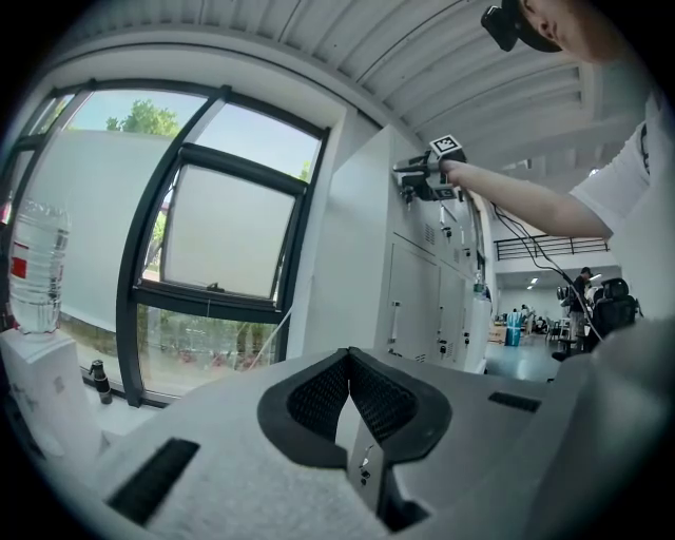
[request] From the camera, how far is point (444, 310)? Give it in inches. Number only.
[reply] 22.3
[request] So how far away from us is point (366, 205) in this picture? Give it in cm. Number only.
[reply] 48.1
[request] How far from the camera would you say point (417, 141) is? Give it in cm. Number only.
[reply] 128.6
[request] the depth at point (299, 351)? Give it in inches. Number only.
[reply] 28.7
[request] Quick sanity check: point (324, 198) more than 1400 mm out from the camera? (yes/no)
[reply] no
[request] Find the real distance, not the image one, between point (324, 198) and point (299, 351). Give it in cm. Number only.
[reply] 81.5
